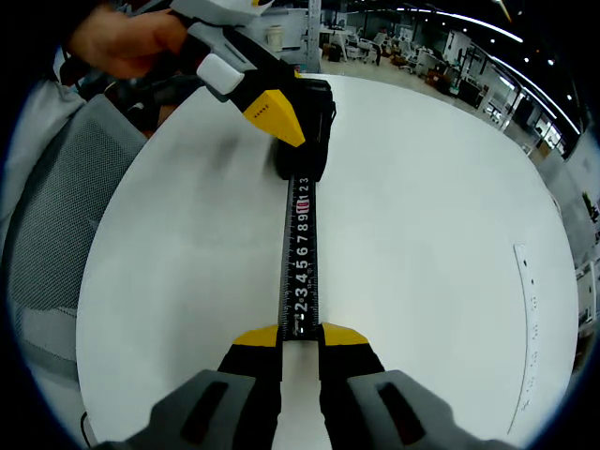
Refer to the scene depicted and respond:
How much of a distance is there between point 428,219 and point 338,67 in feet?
12.587

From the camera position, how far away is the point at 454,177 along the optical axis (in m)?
0.206

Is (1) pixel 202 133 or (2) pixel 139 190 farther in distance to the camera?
(1) pixel 202 133

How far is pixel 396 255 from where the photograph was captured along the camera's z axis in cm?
15.3

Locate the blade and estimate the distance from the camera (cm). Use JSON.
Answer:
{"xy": [301, 253], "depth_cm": 13.5}

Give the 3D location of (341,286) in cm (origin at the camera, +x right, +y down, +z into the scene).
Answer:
(2.8, 4.1, 14.1)

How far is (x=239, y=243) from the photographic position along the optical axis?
0.156 m

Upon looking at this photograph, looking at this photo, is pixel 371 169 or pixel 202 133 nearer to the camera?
pixel 371 169

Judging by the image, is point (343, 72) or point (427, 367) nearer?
point (427, 367)

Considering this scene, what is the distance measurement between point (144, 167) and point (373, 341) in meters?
0.340

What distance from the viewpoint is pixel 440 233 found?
16.4 cm

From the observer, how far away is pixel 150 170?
20.3 cm

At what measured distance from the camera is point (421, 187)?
7.55 inches

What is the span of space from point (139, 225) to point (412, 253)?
0.908 ft

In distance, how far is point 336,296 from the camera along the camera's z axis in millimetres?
138

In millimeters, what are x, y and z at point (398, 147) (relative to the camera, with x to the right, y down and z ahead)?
(126, -111, 225)

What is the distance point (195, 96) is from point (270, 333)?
0.487 meters

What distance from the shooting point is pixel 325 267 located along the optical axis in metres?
0.148
